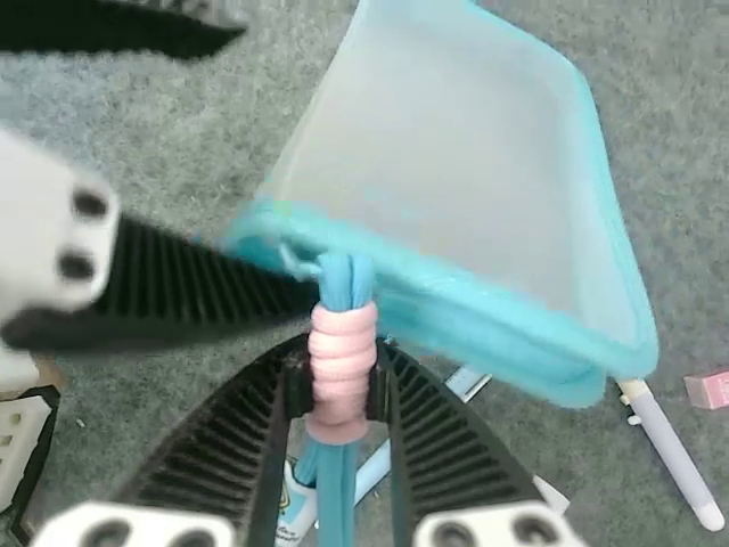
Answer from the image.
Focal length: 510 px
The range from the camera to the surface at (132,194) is 261 millimetres.
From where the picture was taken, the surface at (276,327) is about 112 millimetres away.
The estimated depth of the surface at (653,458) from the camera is 269 millimetres.
